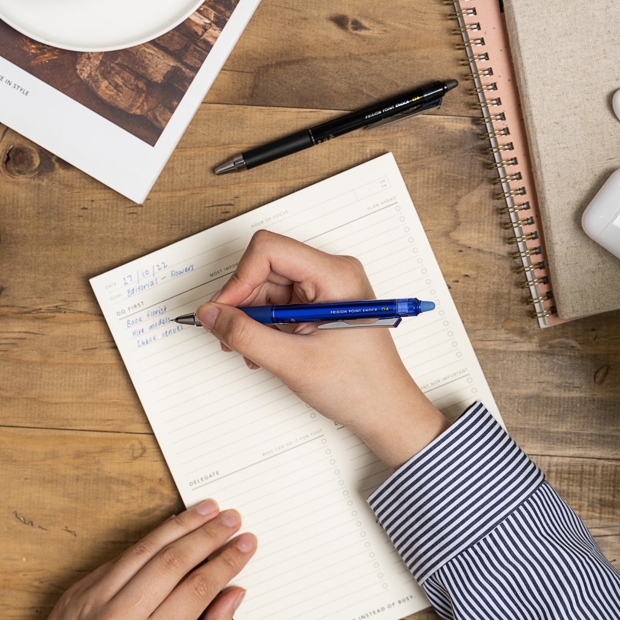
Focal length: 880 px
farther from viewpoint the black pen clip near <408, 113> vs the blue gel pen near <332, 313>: The black pen clip
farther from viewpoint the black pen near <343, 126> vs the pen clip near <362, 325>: The black pen
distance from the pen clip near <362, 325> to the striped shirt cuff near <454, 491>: 11.4 cm
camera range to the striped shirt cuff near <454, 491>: 48.3 cm
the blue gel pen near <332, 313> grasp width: 1.2 cm
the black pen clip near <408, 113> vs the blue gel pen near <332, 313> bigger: The blue gel pen
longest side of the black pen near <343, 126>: 14.9 cm
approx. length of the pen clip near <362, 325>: 4.3 cm
